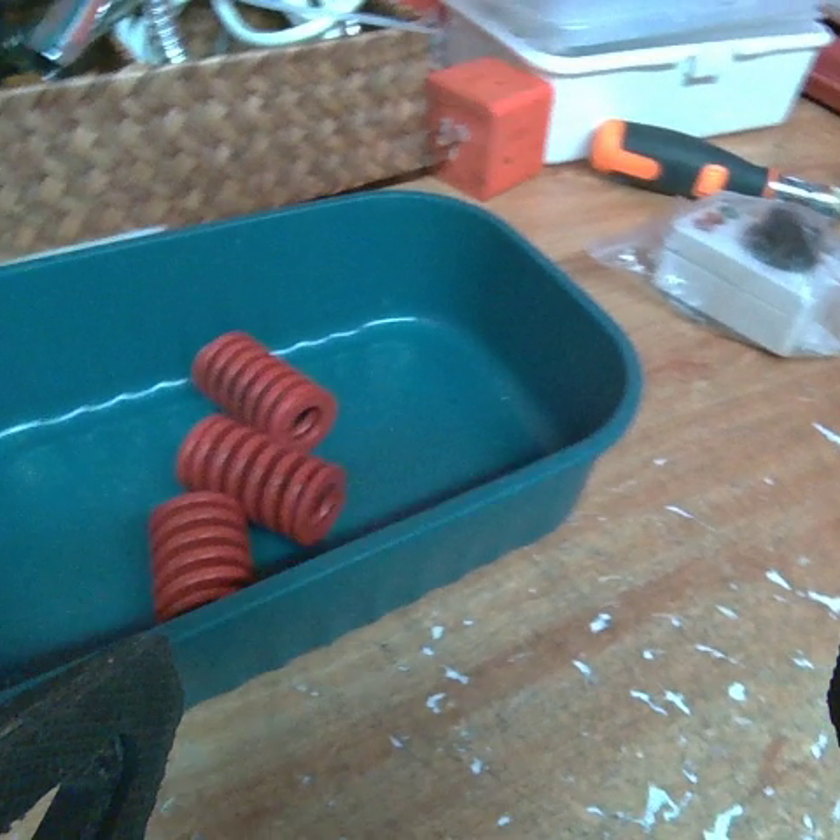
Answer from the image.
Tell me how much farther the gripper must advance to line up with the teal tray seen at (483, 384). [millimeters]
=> Still 212 millimetres.
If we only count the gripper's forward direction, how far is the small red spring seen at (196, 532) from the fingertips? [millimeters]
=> It's 103 millimetres.
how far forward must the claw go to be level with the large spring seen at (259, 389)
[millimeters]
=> Roughly 162 millimetres ahead of the tips.
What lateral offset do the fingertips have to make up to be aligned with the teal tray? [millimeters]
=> It comes to 10 millimetres left.
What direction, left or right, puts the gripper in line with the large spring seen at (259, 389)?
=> Left!
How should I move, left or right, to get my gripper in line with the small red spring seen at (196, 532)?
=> Left, that's it.
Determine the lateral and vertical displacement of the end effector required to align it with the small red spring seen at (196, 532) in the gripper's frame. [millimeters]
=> You'd move 95 millimetres left and 48 millimetres down.
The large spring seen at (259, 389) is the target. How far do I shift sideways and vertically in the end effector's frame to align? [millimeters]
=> Shift 91 millimetres left and 25 millimetres down.
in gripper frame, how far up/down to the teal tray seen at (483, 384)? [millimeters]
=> It's 42 millimetres down.
